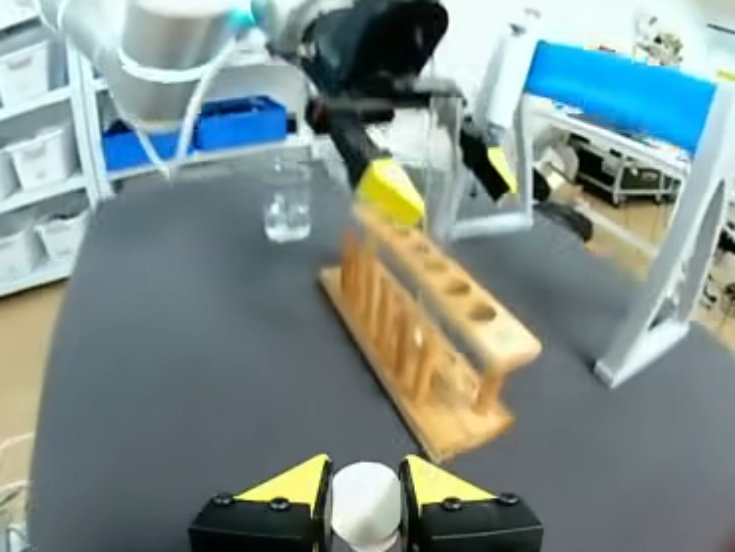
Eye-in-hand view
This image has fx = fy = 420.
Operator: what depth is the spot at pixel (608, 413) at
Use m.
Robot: 0.294 m
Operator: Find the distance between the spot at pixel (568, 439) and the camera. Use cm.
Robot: 27.5 cm
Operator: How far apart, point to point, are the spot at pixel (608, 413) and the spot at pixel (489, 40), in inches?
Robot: 119.3 in
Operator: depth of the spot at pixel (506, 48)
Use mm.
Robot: 392 mm
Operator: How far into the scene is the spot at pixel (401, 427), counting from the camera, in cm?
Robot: 29.0 cm
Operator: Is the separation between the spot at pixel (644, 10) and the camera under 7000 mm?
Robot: yes
